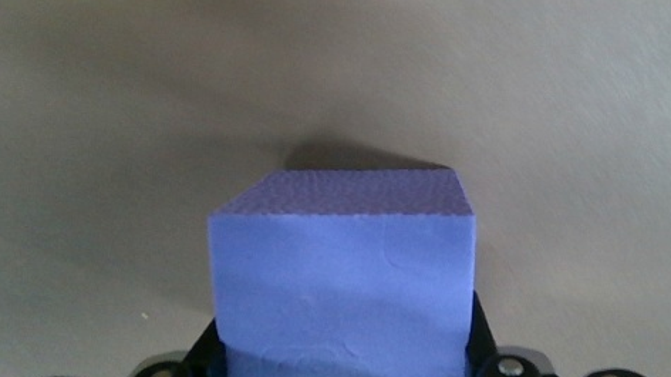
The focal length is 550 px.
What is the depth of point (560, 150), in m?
0.176
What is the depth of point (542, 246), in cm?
18.0
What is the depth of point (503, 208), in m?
0.179
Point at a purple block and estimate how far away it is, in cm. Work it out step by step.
Location: (343, 269)
Opposite edges: (216, 311), (469, 311)
Span in the image = 469 - 216 = 253 px
Real span ≈ 5.7 cm
Distance = focal length * real span / span in the image = 550 * 5.7 / 253 = 12.4 cm
